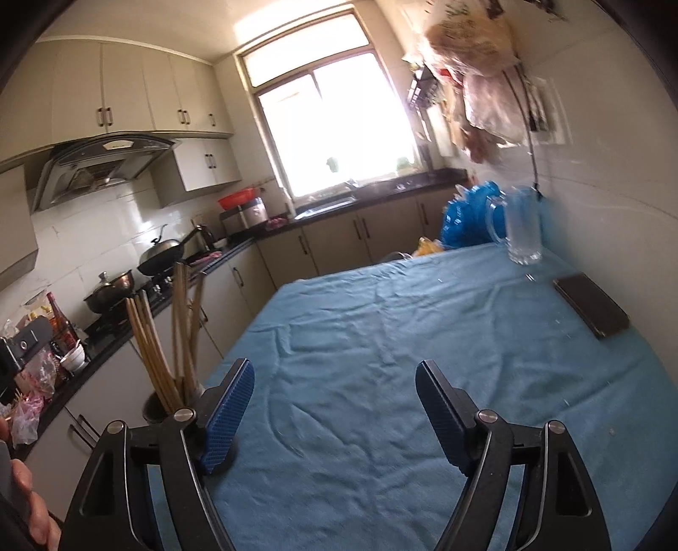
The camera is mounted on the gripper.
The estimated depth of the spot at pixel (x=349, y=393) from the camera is 0.308 m.
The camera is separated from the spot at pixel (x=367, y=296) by 0.526 m.
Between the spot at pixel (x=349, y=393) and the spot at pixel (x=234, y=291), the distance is 1.267 m.
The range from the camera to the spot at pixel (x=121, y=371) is 0.668 m.
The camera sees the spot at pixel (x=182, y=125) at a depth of 1.263 m.
